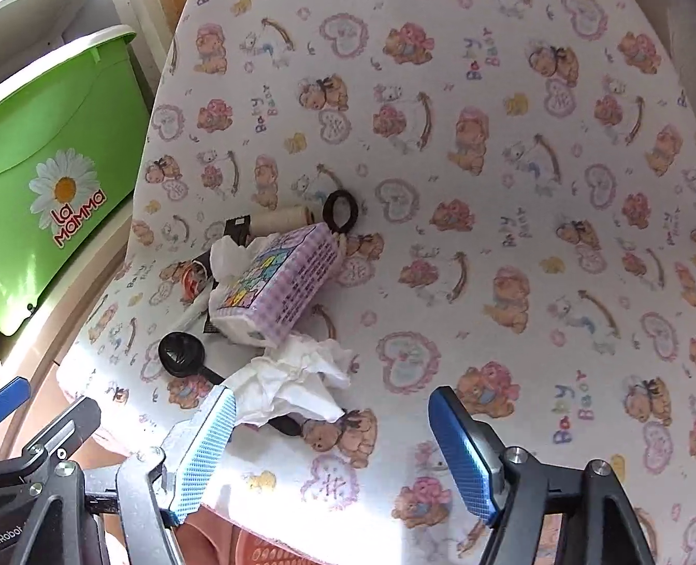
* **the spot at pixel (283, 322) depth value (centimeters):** 16
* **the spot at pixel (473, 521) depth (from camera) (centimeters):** 9
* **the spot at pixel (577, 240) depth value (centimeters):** 19
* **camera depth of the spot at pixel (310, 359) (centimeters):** 14
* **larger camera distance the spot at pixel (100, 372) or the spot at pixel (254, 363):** spot at pixel (100, 372)
